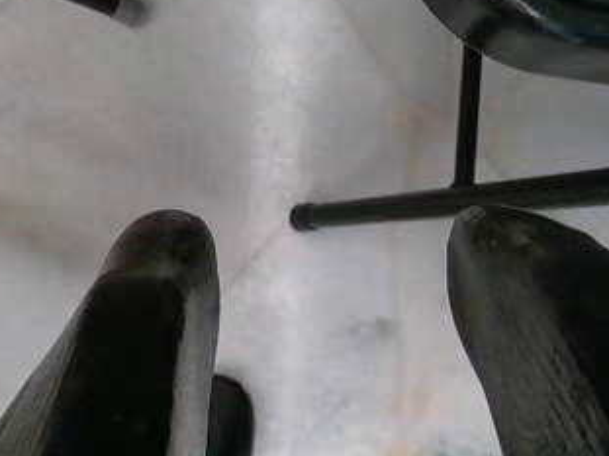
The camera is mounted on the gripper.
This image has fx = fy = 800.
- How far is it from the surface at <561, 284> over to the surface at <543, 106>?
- 67 cm.
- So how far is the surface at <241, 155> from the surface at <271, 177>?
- 3 cm.
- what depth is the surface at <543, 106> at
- 71 cm.
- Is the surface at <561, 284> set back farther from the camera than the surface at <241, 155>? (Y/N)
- N.
